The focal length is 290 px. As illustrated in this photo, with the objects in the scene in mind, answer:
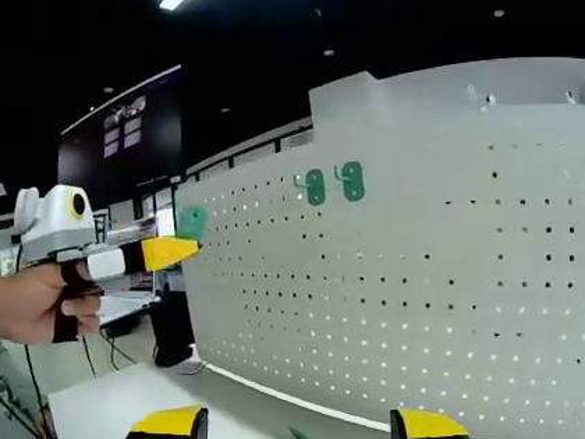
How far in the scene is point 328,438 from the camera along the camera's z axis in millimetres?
298

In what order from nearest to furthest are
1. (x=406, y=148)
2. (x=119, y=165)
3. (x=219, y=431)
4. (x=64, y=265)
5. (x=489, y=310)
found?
(x=64, y=265) < (x=489, y=310) < (x=406, y=148) < (x=219, y=431) < (x=119, y=165)

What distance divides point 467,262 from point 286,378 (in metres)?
0.313

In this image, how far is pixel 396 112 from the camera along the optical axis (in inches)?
105.99

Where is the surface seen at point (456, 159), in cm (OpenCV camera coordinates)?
(15.8, -6.5, 25.4)

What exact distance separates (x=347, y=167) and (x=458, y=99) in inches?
106.19

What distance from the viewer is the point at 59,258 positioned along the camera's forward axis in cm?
19.5

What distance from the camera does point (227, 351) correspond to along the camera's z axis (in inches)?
19.47

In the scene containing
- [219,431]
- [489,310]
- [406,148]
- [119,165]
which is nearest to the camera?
[489,310]

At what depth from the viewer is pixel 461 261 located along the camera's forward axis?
25.3 cm

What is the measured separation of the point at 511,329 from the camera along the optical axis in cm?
21.5

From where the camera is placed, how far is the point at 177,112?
70.6 cm

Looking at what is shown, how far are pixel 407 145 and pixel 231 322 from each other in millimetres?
390

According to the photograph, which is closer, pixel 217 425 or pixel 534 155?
pixel 534 155

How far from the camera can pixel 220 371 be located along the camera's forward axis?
527mm

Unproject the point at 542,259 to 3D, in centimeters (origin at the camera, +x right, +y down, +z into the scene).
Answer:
(23.2, 2.4, 20.0)

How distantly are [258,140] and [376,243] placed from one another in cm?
428.0

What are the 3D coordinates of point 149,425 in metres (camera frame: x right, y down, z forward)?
(-0.049, 0.066, 0.072)

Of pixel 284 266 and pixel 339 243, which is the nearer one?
pixel 339 243

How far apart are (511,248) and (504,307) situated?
5.8cm

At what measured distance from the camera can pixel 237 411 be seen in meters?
0.376

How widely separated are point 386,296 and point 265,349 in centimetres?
22.6

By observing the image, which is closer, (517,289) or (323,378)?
(517,289)
